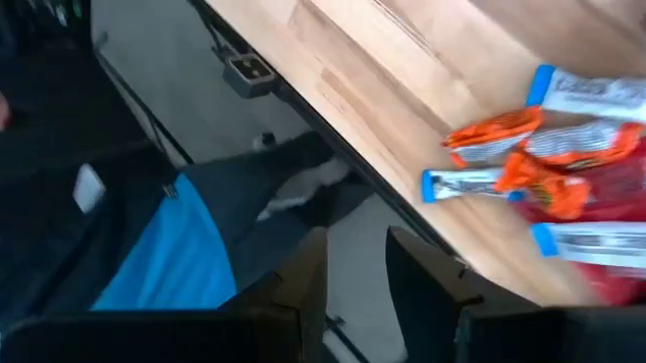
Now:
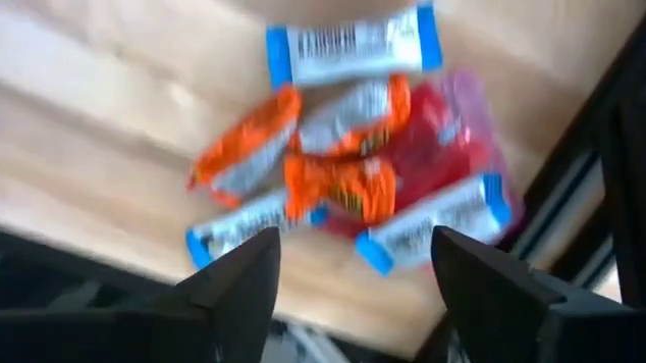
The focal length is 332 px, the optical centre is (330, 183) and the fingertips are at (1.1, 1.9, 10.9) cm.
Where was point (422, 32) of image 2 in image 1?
out of view
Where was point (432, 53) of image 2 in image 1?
out of view
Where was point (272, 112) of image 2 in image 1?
[518, 123]
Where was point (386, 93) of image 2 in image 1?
[612, 135]
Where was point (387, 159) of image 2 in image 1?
[589, 180]
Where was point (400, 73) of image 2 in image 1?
[635, 124]
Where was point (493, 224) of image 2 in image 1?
out of view
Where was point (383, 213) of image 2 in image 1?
[565, 214]
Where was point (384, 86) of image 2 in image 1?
[614, 130]
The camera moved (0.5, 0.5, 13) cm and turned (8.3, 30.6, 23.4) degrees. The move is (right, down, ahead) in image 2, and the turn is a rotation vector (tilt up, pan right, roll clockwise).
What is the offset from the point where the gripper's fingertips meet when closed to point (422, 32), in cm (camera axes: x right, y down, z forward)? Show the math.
In image 1: out of view, so can't triangulate
Depth by eye: about 17.3 cm
Right of the camera = (x - centre x) * depth / focal length = (422 - 330) * 17.3 / 332 = 4.8 cm
Down from the camera = (y - centre y) * depth / focal length = (32 - 183) * 17.3 / 332 = -7.9 cm
Offset = (right, down, depth) - fingertips = (4.8, -7.9, 17.3) - (1.1, 1.9, 10.9) = (3.7, -9.8, 6.4) cm
Would the fingertips close on that exact spot? no
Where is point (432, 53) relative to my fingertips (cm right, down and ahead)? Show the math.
In image 1: out of view, so can't triangulate
Depth by eye: about 17.8 cm
Right of the camera = (x - centre x) * depth / focal length = (432 - 330) * 17.8 / 332 = 5.5 cm
Down from the camera = (y - centre y) * depth / focal length = (53 - 183) * 17.8 / 332 = -7.0 cm
Offset = (right, down, depth) - fingertips = (5.5, -7.0, 17.8) - (1.1, 1.9, 10.9) = (4.4, -8.9, 6.9) cm
Would the fingertips close on that exact spot? no
